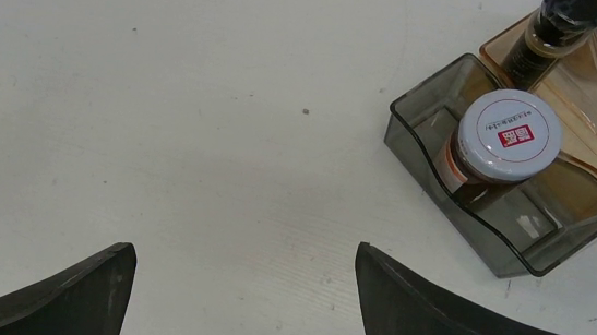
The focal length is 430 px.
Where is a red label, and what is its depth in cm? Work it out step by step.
Position in the image: (520, 134)
Endpoints: (500, 140), (532, 131)
Apparent size = sqrt((532 - 500)^2 + (140 - 131)^2) = 33 px
True size ≈ 2.1 cm
Depth = focal length * true size / apparent size = 430 * 2.1 / 33 = 27.4 cm
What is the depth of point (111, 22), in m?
0.46
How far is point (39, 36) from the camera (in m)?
0.47
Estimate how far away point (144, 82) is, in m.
0.43
